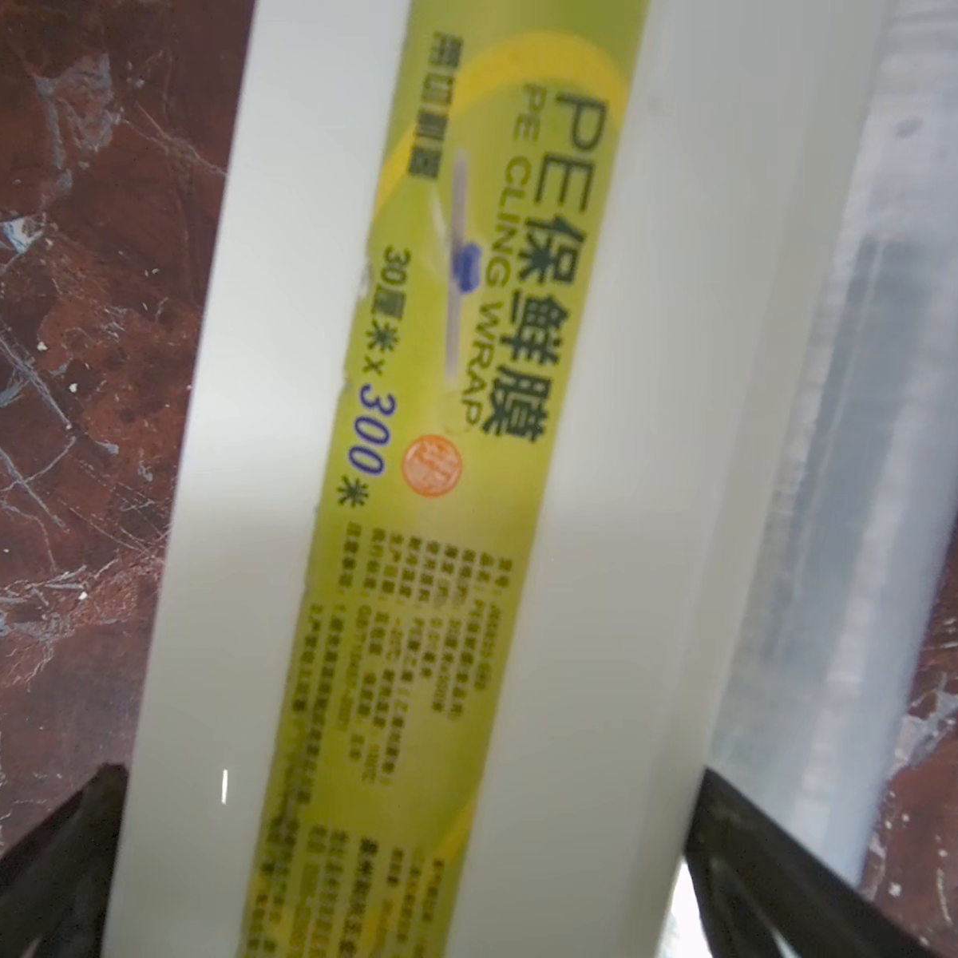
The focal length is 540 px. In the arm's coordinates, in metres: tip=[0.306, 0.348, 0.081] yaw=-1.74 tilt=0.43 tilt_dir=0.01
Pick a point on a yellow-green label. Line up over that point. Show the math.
Yellow-green label: pixel (512, 71)
Spot straight below the gripper: (405, 788)
Error right in the picture ≈ 0.014 m
Error up in the picture ≈ 0.101 m
Picture right, in the arm's axes = (cos(yaw), sin(yaw)) = (cos(-1.74), sin(-1.74)) = (-0.168, -0.986)
Picture up, in the arm's axes = (-sin(yaw), cos(yaw)) = (0.986, -0.168)
Move = error right × picture right + error up × picture up = 0.014 × (-0.168, -0.986) + 0.101 × (0.986, -0.168) = (0.097, -0.031) m
Target = tip + move = (0.306, 0.348) + (0.097, -0.031) = (0.403, 0.317) m
Distance to move = √(0.097² + (-0.031)²) = 0.102 m
Lined up already (within 0.02 m)? 0.102 ≥ 0.02, so no
